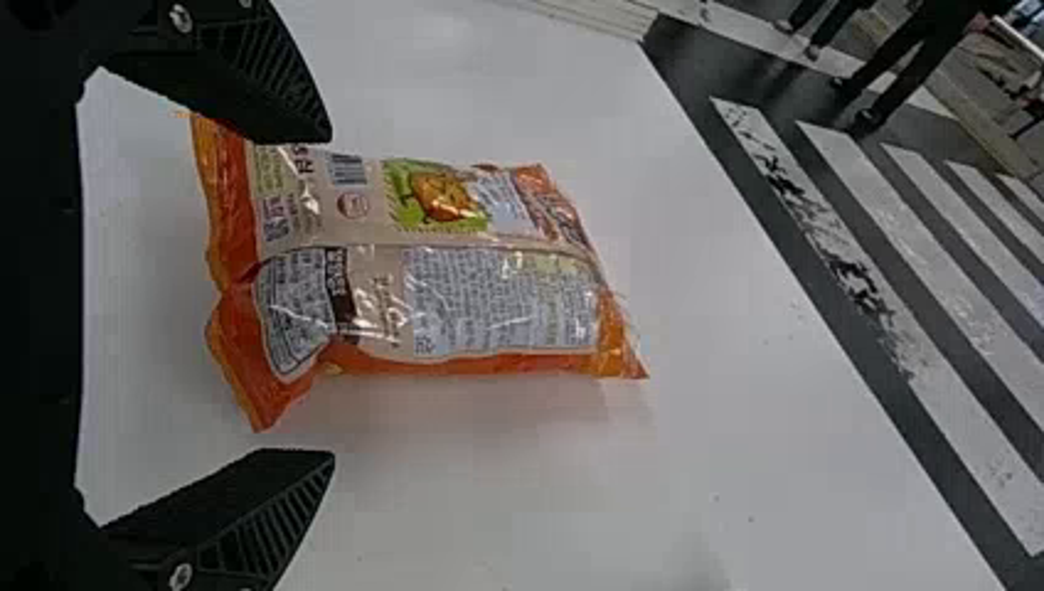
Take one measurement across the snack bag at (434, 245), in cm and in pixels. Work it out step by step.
Real size ≈ 20.6 cm
Endpoints: (212, 276), (580, 226)
Size in pixels = √((580 - 212)² + (276 - 226)²) = 371 px
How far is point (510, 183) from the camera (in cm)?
32.7
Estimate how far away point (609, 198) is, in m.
0.474
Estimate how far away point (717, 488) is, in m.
0.335
